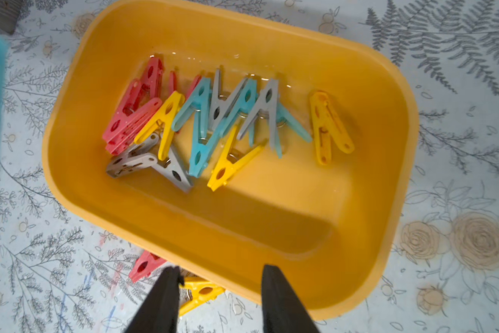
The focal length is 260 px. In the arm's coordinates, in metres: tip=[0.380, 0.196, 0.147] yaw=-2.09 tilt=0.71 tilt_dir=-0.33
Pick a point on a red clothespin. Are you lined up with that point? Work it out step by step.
Red clothespin: at (149, 262)
Going straight down, the gripper lands at: (245, 235)
Error right in the image ≈ -0.083 m
Error up in the image ≈ -0.022 m
Image right, in the arm's axes = (cos(yaw), sin(yaw)) = (cos(-2.09), sin(-2.09)) = (-0.496, -0.868)
Image up, in the arm's axes = (-sin(yaw), cos(yaw)) = (0.868, -0.496)
Move = error right * image right + error up * image up = -0.083 * (-0.496, -0.868) + (-0.022) * (0.868, -0.496) = (0.022, 0.083) m
New position = tip + move = (0.380, 0.196) + (0.022, 0.083) = (0.402, 0.279) m
Length of the move = sqrt(0.022^2 + 0.083^2) = 0.086 m
Lined up (within 0.02 m)? 0.086 >= 0.02, so no
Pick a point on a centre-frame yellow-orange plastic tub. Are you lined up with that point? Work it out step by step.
Centre-frame yellow-orange plastic tub: at (305, 217)
Going straight down, the gripper lands at: (245, 235)
Error right in the image ≈ 0.050 m
Error up in the image ≈ 0.015 m
Image right, in the arm's axes = (cos(yaw), sin(yaw)) = (cos(-2.09), sin(-2.09)) = (-0.496, -0.868)
Image up, in the arm's axes = (-sin(yaw), cos(yaw)) = (0.868, -0.496)
Move = error right * image right + error up * image up = 0.050 * (-0.496, -0.868) + 0.015 * (0.868, -0.496) = (-0.012, -0.051) m
New position = tip + move = (0.380, 0.196) + (-0.012, -0.051) = (0.368, 0.145) m
Length of the move = sqrt((-0.012)^2 + (-0.051)^2) = 0.052 m
Lined up (within 0.02 m)? 0.052 >= 0.02, so no
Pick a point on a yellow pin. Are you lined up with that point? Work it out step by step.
Yellow pin: at (204, 290)
Going straight down, the gripper lands at: (245, 235)
Error right in the image ≈ -0.034 m
Error up in the image ≈ -0.041 m
Image right, in the arm's axes = (cos(yaw), sin(yaw)) = (cos(-2.09), sin(-2.09)) = (-0.496, -0.868)
Image up, in the arm's axes = (-sin(yaw), cos(yaw)) = (0.868, -0.496)
Move = error right * image right + error up * image up = -0.034 * (-0.496, -0.868) + (-0.041) * (0.868, -0.496) = (-0.019, 0.050) m
New position = tip + move = (0.380, 0.196) + (-0.019, 0.050) = (0.361, 0.246) m
Length of the move = sqrt((-0.019)^2 + 0.050^2) = 0.053 m
Lined up (within 0.02 m)? 0.053 >= 0.02, so no
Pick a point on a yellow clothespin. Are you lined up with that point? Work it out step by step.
Yellow clothespin: at (328, 127)
Going straight down, the gripper lands at: (245, 235)
Error right in the image ≈ 0.069 m
Error up in the image ≈ 0.081 m
Image right, in the arm's axes = (cos(yaw), sin(yaw)) = (cos(-2.09), sin(-2.09)) = (-0.496, -0.868)
Image up, in the arm's axes = (-sin(yaw), cos(yaw)) = (0.868, -0.496)
Move = error right * image right + error up * image up = 0.069 * (-0.496, -0.868) + 0.081 * (0.868, -0.496) = (0.036, -0.100) m
New position = tip + move = (0.380, 0.196) + (0.036, -0.100) = (0.416, 0.096) m
Length of the move = sqrt(0.036^2 + (-0.100)^2) = 0.106 m
Lined up (within 0.02 m)? 0.106 >= 0.02, so no
